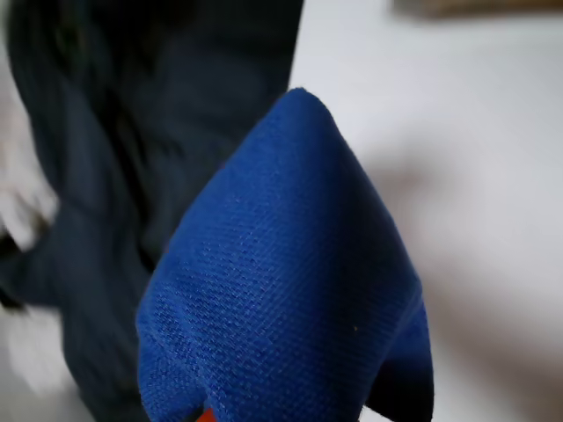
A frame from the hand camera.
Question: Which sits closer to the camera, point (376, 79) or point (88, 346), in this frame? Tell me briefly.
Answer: Point (376, 79) is closest.

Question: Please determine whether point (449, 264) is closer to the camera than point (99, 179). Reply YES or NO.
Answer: YES

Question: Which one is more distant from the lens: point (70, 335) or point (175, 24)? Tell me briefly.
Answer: Point (70, 335).

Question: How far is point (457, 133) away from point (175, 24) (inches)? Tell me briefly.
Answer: Roughly 14.6 inches in a straight line.

